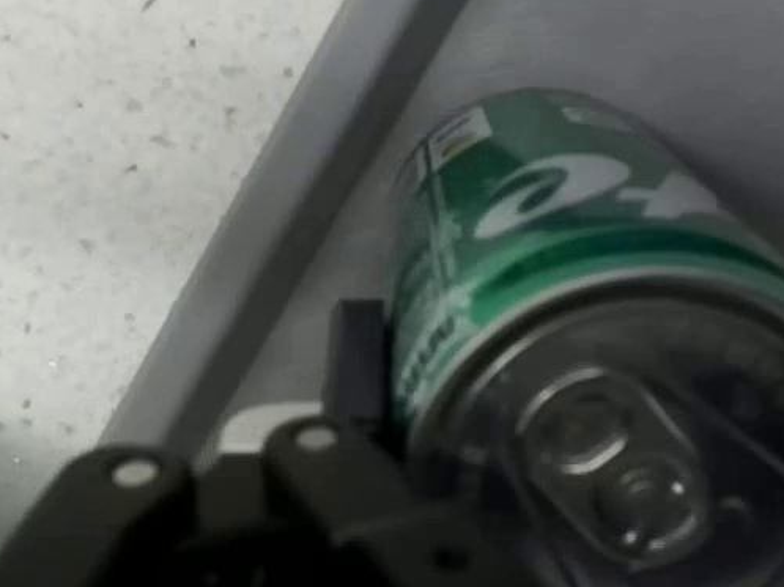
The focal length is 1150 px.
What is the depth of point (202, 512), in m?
0.120
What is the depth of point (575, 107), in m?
0.204
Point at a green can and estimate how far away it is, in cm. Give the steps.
Position in the image: (639, 402)
Edge pixels: (504, 513), (758, 238)
Span in the image = sqrt((758 - 504)^2 + (513 - 238)^2) = 374 px
True span ≈ 4.6 cm
Distance from the camera = focal length * true span / span in the image = 1150 * 4.6 / 374 = 14.1 cm
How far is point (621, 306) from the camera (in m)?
0.131
